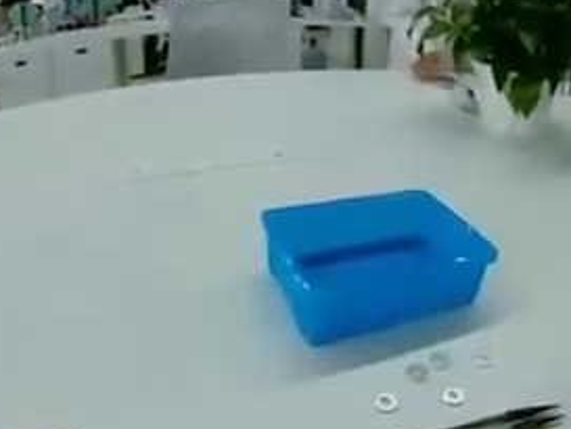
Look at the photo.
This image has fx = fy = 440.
Query: Between the surface at (x=302, y=314) and the surface at (x=473, y=174), what's the distance?
Result: ~40.3 cm
Query: In this picture, how far from the camera is the surface at (x=473, y=174)?
Result: ~59.1 cm
Query: Any idea how far the surface at (x=185, y=114) is from the surface at (x=13, y=63)?
Result: ~208.6 cm
Query: How far off is the surface at (x=185, y=114) from whoever took this picture?
Result: ~81.2 cm
Query: If you stretched a string from the surface at (x=385, y=321) straight to the surface at (x=249, y=124), how long would it be?
Result: ~50.8 cm
Query: Estimate the distance between the camera and the surface at (x=302, y=314).
Result: ~30.8 cm
